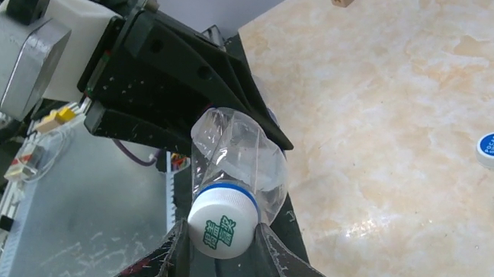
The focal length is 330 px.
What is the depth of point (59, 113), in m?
0.817
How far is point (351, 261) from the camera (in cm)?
30.6
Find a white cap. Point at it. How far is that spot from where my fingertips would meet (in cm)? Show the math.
Where the fingertips would meet: at (225, 230), depth ≈ 14.9 cm
White cap: at (223, 213), depth ≈ 13.7 cm
Forward = object depth - fingertip depth = 13.7 - 14.9 = -1.2 cm
Right of the fingertips ≈ 0.0 cm
Down from the fingertips ≈ -0.9 cm
Total distance = √(forward² + right² + down²) = √((-1.2)² + 0.0² + (-0.9)²) = 1.5 cm
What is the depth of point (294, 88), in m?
0.470
